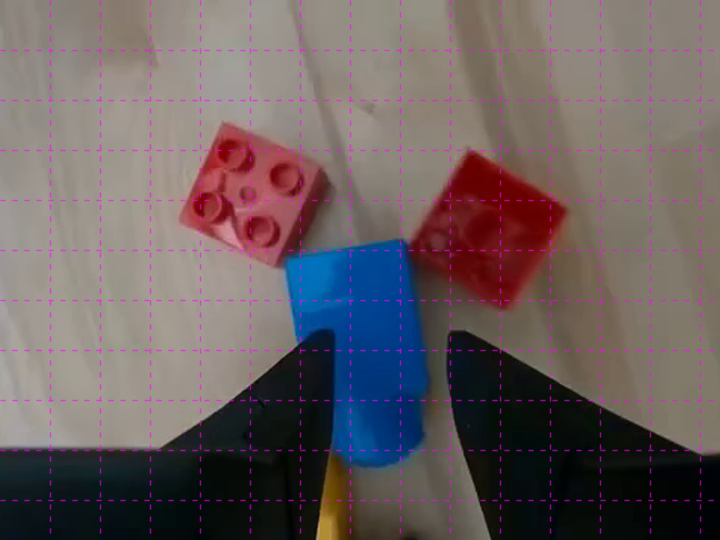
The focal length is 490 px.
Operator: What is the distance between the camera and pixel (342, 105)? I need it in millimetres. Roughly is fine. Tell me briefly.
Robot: It's roughly 158 millimeters from the lens.
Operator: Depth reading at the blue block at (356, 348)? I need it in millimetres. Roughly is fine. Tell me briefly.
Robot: Maybe 124 millimeters.
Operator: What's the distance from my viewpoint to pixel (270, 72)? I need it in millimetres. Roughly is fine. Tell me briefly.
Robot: It's about 159 millimeters away.
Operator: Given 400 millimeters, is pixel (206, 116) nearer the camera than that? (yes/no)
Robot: Yes
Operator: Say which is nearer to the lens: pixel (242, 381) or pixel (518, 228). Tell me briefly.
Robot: It's pixel (518, 228).
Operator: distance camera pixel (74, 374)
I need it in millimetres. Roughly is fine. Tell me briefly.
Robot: It's about 158 millimeters away.
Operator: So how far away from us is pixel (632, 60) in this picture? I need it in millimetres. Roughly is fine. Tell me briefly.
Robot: Roughly 155 millimeters from the viewpoint.
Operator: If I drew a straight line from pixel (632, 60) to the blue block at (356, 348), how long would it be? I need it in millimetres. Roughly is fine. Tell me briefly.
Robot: approx 127 millimeters
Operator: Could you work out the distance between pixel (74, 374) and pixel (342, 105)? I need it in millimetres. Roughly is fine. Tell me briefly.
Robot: That's roughly 126 millimeters.
